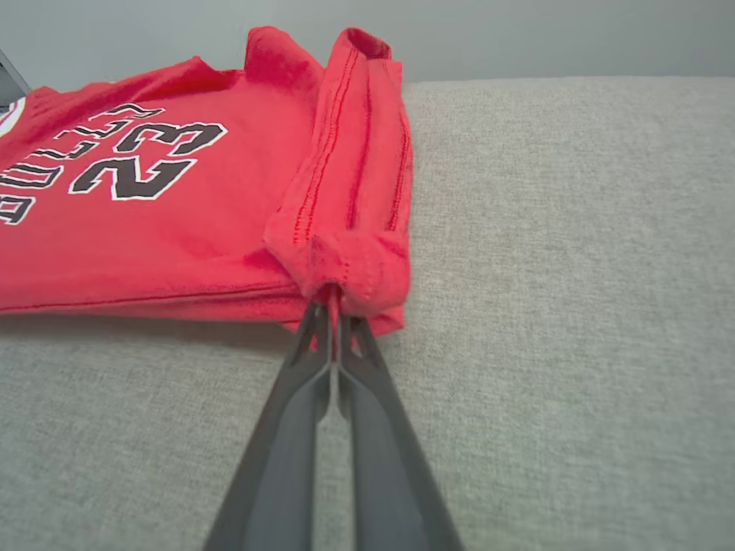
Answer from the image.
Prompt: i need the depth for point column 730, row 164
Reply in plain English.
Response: From the look of it, point column 730, row 164 is 195 mm from the camera.

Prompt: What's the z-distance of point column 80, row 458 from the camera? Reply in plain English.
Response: In this image, the depth of point column 80, row 458 is roughly 120 mm.

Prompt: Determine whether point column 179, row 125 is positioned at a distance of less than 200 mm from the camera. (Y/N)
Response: N

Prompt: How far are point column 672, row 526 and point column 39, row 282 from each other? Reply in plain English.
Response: The 3D distance between point column 672, row 526 and point column 39, row 282 comes to 235 mm.

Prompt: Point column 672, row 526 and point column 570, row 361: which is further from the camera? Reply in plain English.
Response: When point column 672, row 526 and point column 570, row 361 are compared by camera distance, the farther is point column 570, row 361.

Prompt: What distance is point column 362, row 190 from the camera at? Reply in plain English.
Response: Point column 362, row 190 is at a depth of 173 mm.

